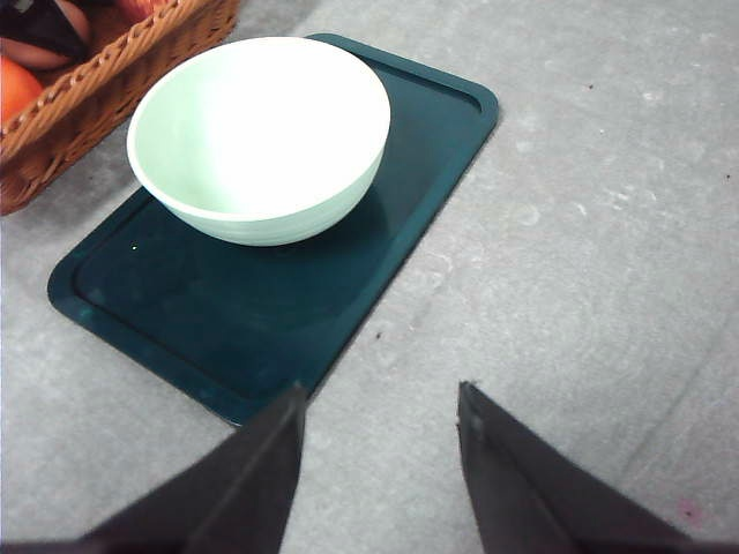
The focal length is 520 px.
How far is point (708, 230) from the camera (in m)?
0.300
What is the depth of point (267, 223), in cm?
23.8
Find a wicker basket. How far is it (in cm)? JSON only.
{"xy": [105, 81], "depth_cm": 30.0}
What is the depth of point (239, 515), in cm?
8.0
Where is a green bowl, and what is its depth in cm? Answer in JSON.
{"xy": [260, 139], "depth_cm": 31.8}
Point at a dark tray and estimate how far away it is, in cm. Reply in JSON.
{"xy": [381, 242], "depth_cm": 29.7}
